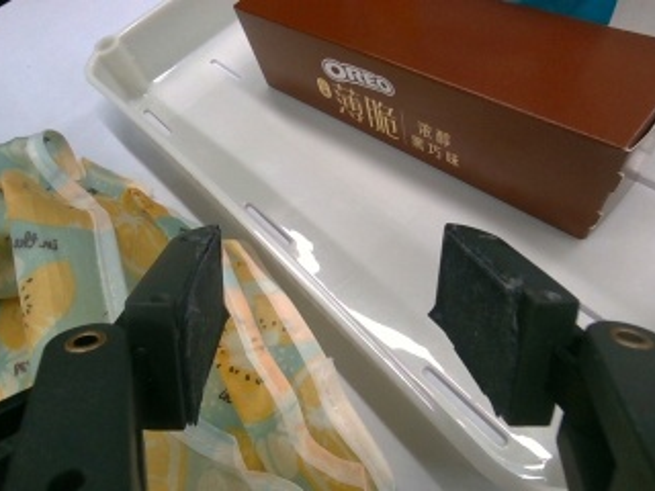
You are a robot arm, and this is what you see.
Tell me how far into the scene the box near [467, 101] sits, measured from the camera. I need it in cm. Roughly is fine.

16 cm.

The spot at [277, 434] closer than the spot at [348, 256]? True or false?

True.

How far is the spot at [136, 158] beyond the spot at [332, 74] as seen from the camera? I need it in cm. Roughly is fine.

6 cm.

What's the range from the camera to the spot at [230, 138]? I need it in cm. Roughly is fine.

25 cm.

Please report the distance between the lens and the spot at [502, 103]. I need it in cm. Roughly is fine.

15 cm.

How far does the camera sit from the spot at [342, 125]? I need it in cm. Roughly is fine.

24 cm.

